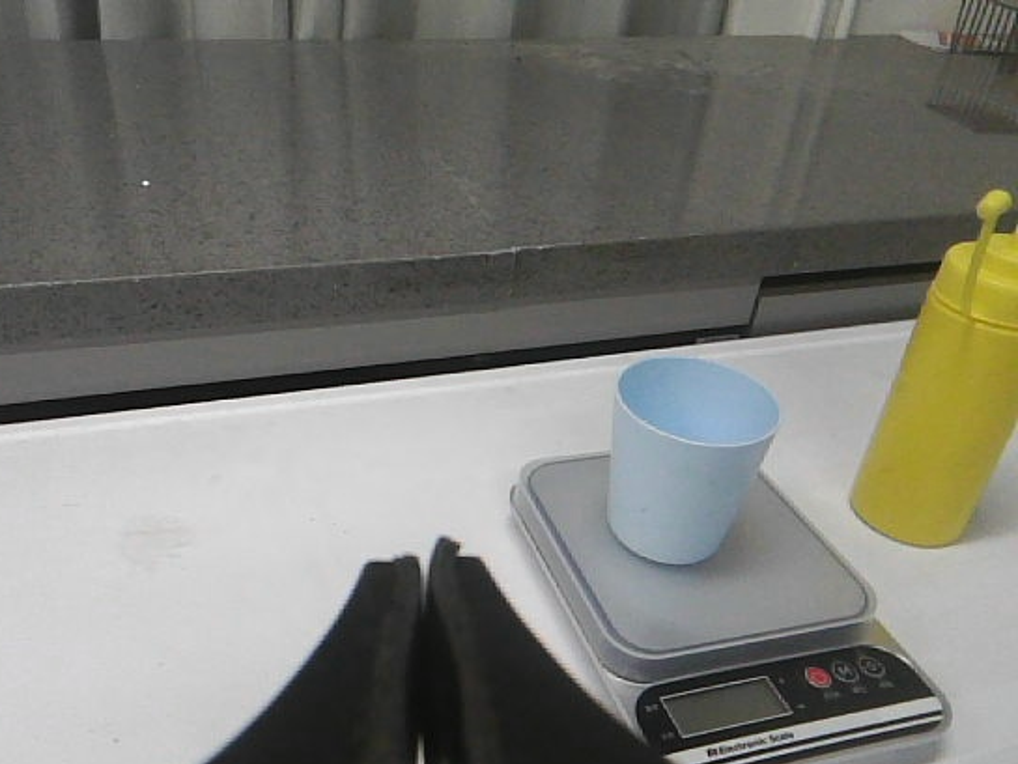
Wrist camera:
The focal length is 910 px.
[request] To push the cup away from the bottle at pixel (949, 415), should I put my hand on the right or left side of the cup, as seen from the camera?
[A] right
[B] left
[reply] A
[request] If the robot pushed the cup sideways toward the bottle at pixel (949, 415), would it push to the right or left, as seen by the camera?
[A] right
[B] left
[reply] A
